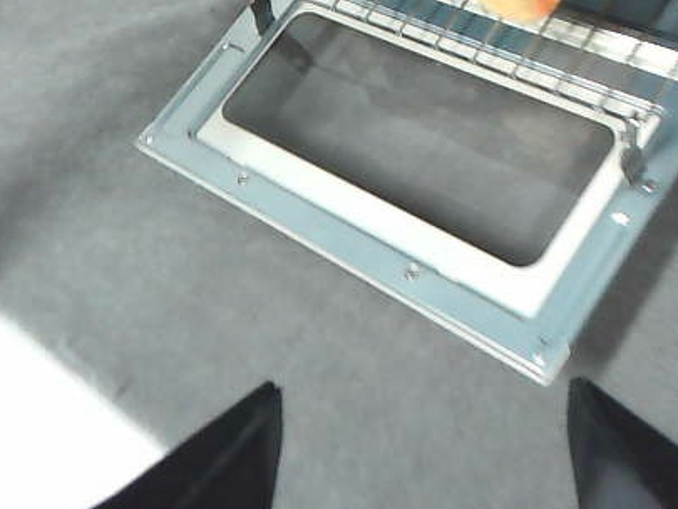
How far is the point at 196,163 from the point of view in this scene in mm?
458

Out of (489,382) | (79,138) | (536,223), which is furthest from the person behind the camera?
(79,138)

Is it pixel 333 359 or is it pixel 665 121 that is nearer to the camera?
pixel 665 121

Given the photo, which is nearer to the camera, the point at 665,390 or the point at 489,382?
the point at 665,390

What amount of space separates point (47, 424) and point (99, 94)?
237mm

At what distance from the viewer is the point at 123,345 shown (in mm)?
467

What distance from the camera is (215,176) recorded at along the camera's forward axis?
0.449 meters

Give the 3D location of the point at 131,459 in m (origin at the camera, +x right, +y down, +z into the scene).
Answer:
(-0.112, 0.112, 0.433)

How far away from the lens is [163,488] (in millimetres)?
92

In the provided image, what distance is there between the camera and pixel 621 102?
365 millimetres

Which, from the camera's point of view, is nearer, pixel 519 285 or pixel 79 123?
pixel 519 285

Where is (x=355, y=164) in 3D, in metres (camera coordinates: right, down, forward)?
(0.010, -0.055, 0.461)

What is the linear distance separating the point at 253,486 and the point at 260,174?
33.8cm

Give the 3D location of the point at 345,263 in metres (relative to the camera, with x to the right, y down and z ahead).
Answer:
(0.004, 0.005, 0.390)

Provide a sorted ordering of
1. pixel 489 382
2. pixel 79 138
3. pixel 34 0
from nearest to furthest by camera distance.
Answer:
pixel 489 382 < pixel 79 138 < pixel 34 0

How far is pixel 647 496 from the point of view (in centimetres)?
8.4

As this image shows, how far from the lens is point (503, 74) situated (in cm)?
40.5

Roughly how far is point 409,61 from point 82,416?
28.8 centimetres

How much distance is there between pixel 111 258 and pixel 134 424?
113mm

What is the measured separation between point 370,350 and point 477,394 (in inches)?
2.52

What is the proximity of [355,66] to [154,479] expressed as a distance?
42.7cm

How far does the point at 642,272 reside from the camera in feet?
1.204

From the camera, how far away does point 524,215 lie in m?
0.405
